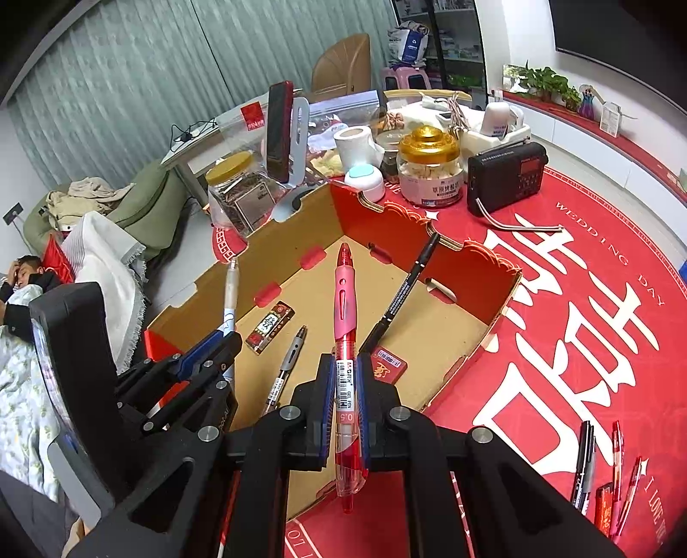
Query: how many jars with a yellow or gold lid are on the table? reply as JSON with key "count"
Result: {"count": 2}
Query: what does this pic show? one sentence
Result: A robot-style gripper is holding a red pen above an open cardboard box on a red-covered table in a living space.
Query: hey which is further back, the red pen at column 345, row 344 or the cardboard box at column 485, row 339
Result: the cardboard box
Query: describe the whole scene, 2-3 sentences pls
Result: A black gripper holds a red pen upright over an open cardboard box on a red table covering with large white characters. Inside the box are a black marker, a grey pen and a few small items, and jars, a white paper roll and a black radio-like device sit behind it. The room beyond has grey-green curtains, a green chair, a brown chair back and someone lying down at the left.
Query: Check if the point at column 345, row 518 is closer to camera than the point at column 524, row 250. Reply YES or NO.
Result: YES
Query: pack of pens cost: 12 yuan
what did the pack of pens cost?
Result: The pack of pens cost 12 yuan.
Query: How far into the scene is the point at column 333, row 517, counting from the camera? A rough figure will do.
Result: 0.17 m
